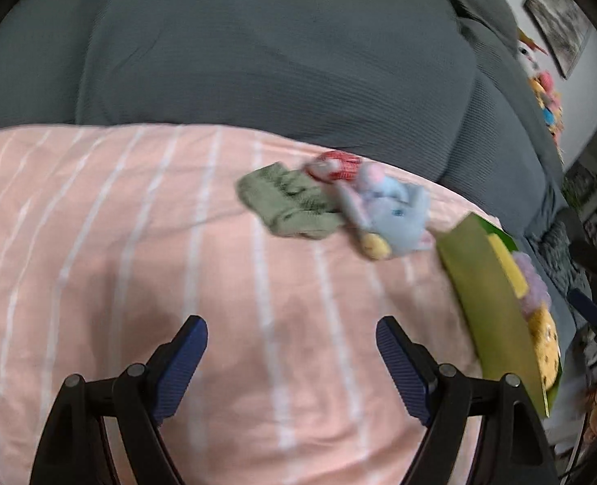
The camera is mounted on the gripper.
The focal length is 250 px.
**Question:** does the spot at <433, 178> sit closer to the lens than the pink striped blanket at <172, 250> does
**Answer:** Nope.

**Question:** Is the camera more than 50 centimetres away from the spot at <248, 95>?
**Answer:** Nope.

**Question:** Check whether the distance from the camera to the blue elephant plush at <396, 218> is below 11 centimetres.
**Answer:** Nope.

**Question:** Let me check the distance from the blue elephant plush at <396, 218> to the spot at <408, 418>. Roughly is fine. Don't use digits.
**Answer:** Eighteen centimetres.

**Question:** I'm wondering how far the box at <485, 300> is from the pink striped blanket at <172, 250>. Roughly is fine. Don't use digits.
**Answer:** Thirty-two centimetres.

**Question:** Is the box at <485, 300> nearer the camera than the spot at <408, 418> is?
**Answer:** Nope.

**Question:** Now find how far the green sock at <286, 197> is from the spot at <504, 313>. Roughly is fine. Don't use digits.
**Answer:** Twenty-six centimetres.

